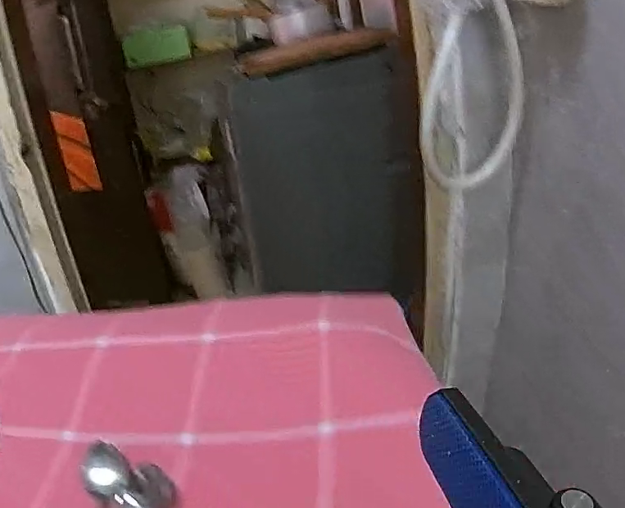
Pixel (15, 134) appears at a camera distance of 69.2 cm.
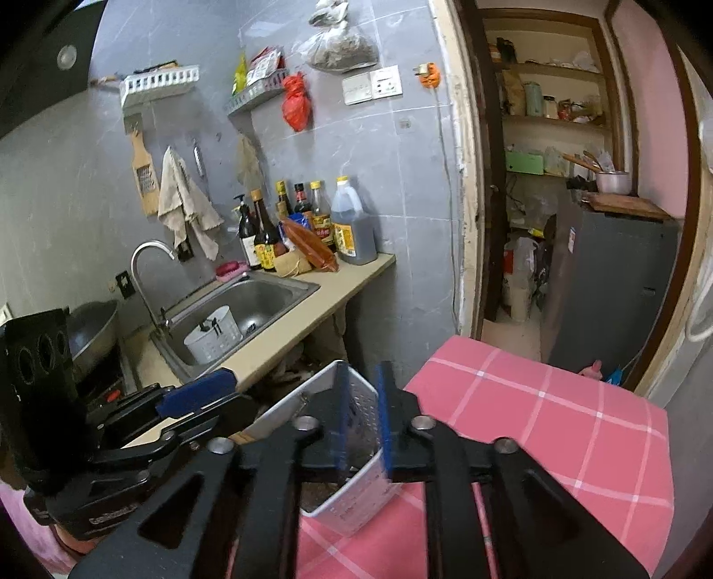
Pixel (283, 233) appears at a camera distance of 80.4 cm.
